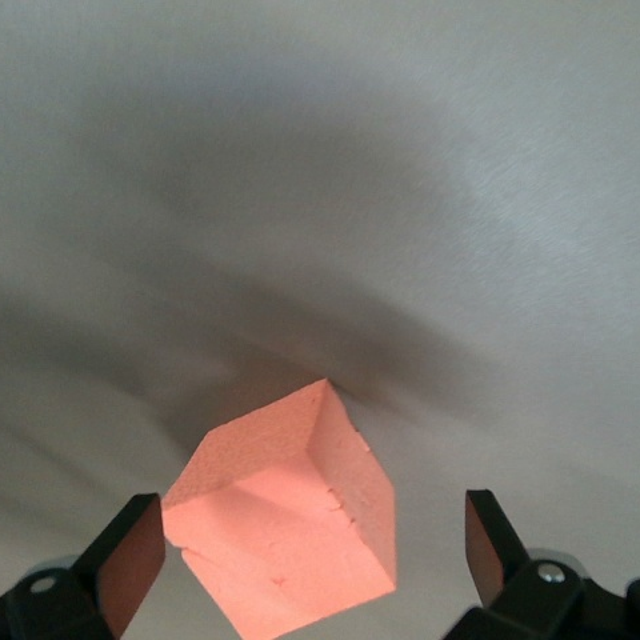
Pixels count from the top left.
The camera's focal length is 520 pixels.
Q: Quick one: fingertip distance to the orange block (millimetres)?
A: approx. 13 mm
